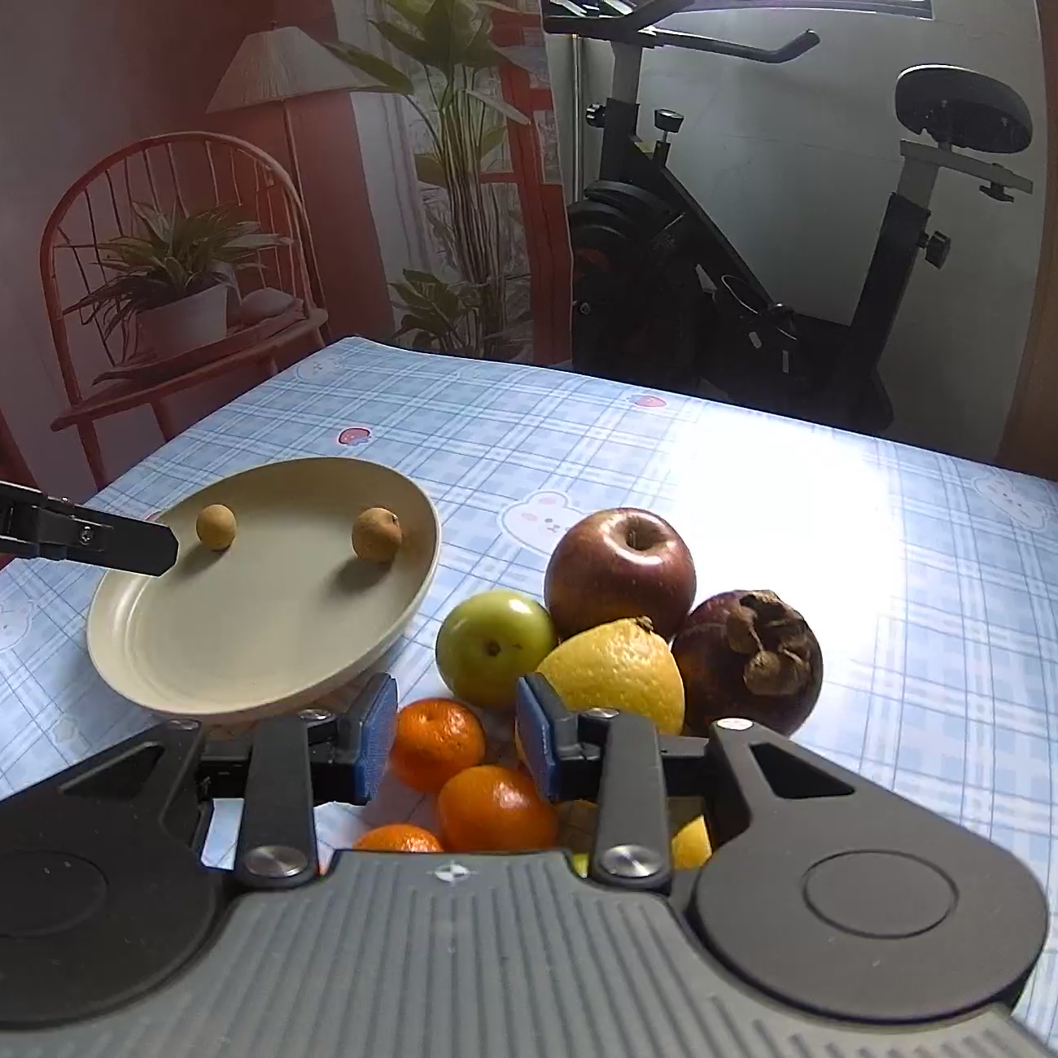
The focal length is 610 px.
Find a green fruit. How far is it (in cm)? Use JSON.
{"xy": [499, 633], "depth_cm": 21.9}
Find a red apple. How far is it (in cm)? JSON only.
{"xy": [621, 563], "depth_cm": 21.9}
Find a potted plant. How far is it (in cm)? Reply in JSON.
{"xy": [173, 273], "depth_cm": 74.9}
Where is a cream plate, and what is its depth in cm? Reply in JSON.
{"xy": [255, 630], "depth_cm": 29.1}
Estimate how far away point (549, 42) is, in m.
1.06
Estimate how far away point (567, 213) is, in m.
1.02
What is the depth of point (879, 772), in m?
0.18
